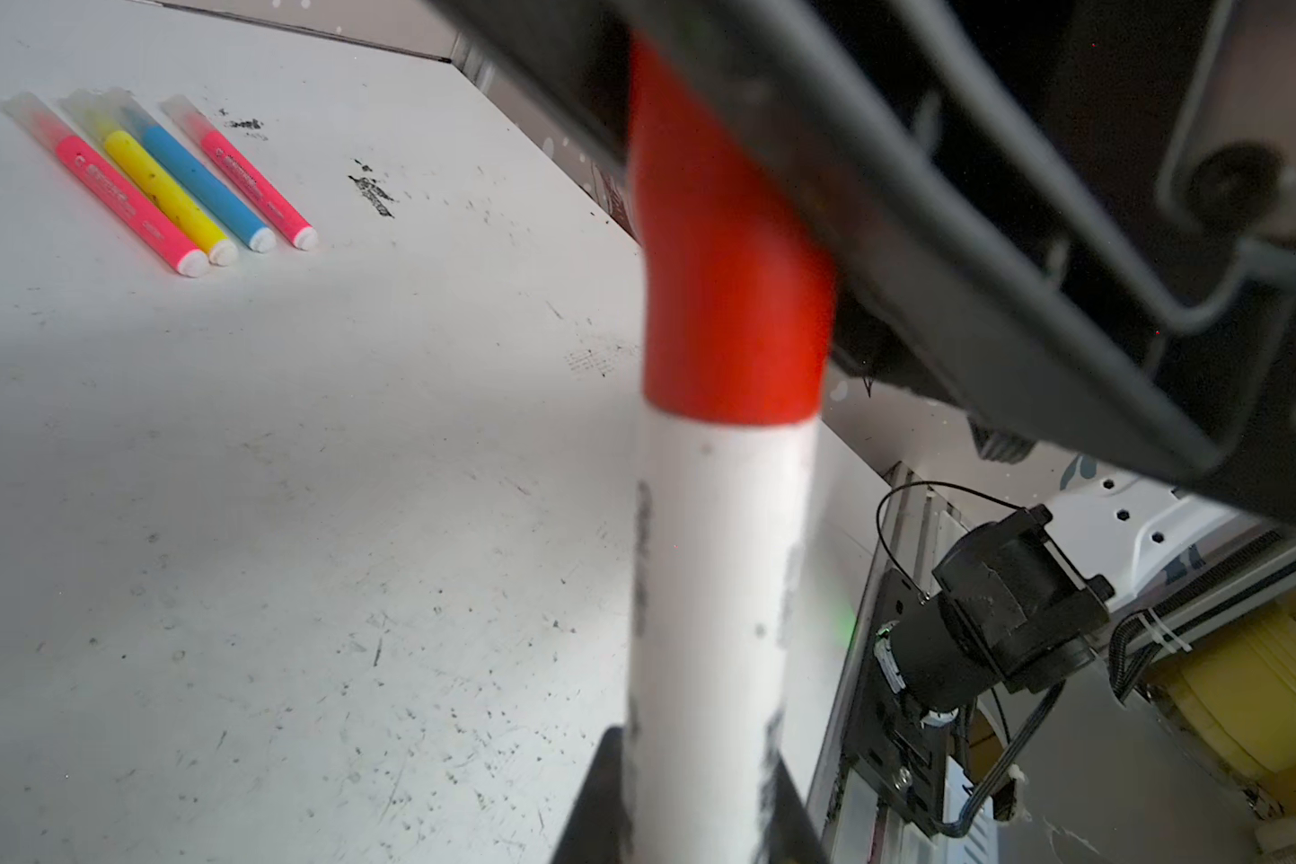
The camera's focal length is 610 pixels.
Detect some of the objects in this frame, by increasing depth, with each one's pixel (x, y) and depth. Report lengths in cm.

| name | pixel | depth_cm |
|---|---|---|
| pink marker | [100, 176] | 32.6 |
| yellow marker | [144, 171] | 34.5 |
| blue marker | [173, 156] | 36.4 |
| pink marker | [233, 163] | 39.1 |

